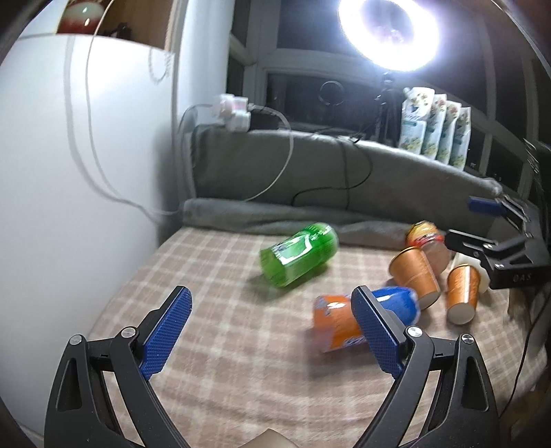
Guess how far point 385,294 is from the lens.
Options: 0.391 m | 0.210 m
0.210 m

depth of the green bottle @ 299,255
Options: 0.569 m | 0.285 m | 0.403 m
0.285 m

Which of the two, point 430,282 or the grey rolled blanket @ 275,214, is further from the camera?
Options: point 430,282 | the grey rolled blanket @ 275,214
the grey rolled blanket @ 275,214

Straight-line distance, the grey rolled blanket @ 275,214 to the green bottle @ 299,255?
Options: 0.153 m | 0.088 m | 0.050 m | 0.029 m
0.153 m

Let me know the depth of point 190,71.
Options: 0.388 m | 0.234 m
0.388 m

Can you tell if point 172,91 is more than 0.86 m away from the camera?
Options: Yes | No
No

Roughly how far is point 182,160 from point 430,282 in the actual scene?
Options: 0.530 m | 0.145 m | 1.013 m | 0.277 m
0.530 m

